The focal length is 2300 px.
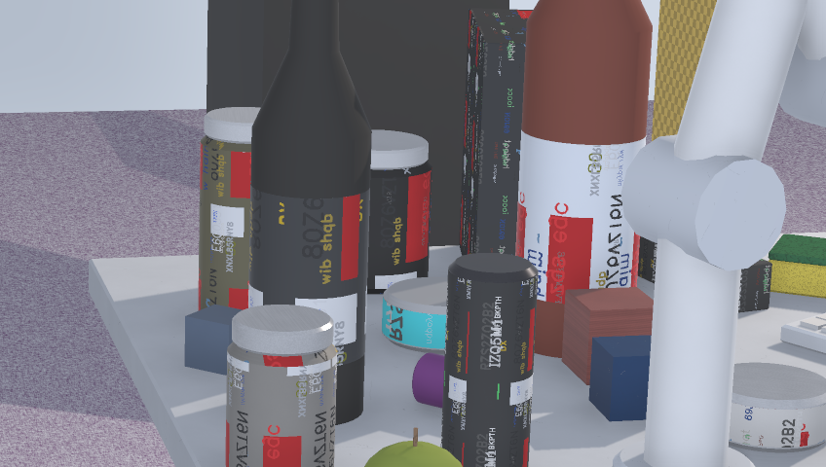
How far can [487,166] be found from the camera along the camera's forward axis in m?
1.74

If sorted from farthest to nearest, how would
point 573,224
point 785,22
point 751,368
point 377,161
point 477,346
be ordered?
point 377,161, point 573,224, point 751,368, point 477,346, point 785,22

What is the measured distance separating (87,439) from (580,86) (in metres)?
2.06

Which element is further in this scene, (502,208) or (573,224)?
(502,208)

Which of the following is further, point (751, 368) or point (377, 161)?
point (377, 161)

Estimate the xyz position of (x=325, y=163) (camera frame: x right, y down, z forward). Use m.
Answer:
(-0.054, -0.043, 1.423)

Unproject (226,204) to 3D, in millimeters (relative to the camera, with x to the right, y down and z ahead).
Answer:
(-133, -20, 1636)

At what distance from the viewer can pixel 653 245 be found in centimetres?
182.2

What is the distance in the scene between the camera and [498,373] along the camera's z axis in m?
1.35

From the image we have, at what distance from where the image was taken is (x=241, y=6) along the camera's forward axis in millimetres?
3541

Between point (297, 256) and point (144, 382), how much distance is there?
0.20 meters

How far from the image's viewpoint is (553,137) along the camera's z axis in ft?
5.22

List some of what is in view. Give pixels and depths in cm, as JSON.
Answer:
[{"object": "jar", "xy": [281, 388], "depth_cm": 133.5}]

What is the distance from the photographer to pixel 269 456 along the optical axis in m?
1.35

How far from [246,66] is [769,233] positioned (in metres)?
2.30

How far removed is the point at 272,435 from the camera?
1.34 metres

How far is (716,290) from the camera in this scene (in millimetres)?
1279

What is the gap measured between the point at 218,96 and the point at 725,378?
251.3cm
